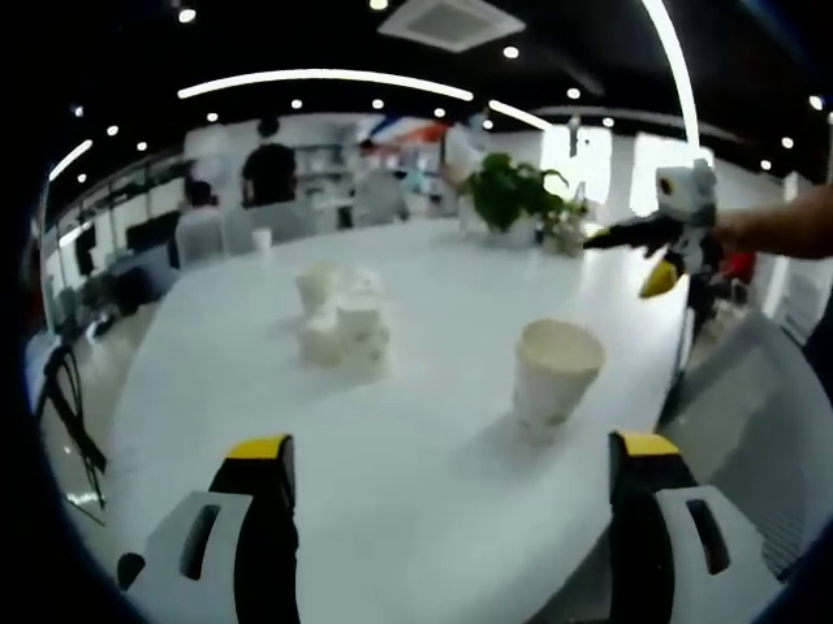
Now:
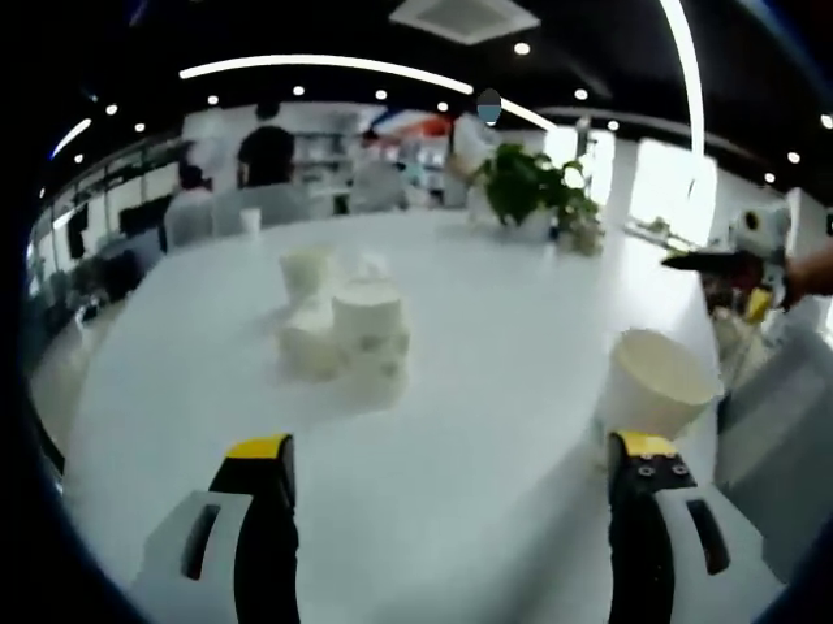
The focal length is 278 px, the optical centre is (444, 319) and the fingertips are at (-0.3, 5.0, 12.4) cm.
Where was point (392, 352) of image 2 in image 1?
[377, 343]
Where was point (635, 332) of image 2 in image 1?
[539, 322]
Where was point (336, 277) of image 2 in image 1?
[339, 291]
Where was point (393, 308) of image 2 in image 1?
[376, 312]
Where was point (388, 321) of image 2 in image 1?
[373, 321]
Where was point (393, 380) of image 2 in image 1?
[378, 363]
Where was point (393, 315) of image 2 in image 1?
[376, 317]
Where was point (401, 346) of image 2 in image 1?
[383, 338]
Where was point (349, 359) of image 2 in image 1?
[348, 350]
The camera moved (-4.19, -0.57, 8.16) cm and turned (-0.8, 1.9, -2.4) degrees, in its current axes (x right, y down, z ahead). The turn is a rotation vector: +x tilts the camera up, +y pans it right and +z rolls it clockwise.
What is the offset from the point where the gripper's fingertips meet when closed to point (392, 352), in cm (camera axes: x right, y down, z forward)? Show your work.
Match in image 1: (377, 343)
Lens distortion: small
Without the rotation = (377, 343) rotated by (0.8, -1.9, 2.4) degrees = (366, 336)
Parallax in x = 366 - 392 = -26 px
Pixels from centre = 366 - 444 = -78 px
Depth = (focal length · move right - pixels from centre · move ahead) / parallax = (278 · (-4.19) - (-78) · 8.16) / (-26) = (-1164.82 - (-636.48)) / (-26) = -528.34 / (-26) = 20.3 cm
Right of the camera ≈ -3.9 cm
Down from the camera ≈ 2.5 cm
Offset = (right, down, depth) - fingertips = (-3.9, 2.5, 20.3) - (-0.3, 5.0, 12.4) = (-3.6, -2.5, 7.9) cm
Between the fingers? no
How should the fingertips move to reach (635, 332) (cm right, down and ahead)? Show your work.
Match in image 1: (539, 322)
Lens distortion: too large to triangulate
Depth ≈ 14.9 cm
Right of the camera ≈ 12.4 cm
Down from the camera ≈ 0.9 cm
Offset = (right, down, depth) - fingertips = (12.4, 0.9, 14.9) - (-0.3, 5.0, 12.4) = (12.7, -4.1, 2.5) cm
Between the fingers? no
